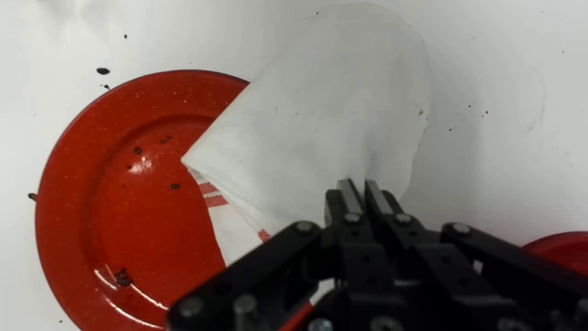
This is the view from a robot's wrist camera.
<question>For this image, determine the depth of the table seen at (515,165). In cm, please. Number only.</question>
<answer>30.3</answer>
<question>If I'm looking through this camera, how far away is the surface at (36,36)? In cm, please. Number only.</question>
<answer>31.7</answer>
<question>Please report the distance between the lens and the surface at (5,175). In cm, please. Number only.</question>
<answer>32.4</answer>
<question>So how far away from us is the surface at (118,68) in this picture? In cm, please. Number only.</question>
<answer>31.4</answer>
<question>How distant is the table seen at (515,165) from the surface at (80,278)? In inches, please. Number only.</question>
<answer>15.8</answer>
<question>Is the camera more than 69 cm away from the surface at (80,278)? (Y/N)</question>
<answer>N</answer>
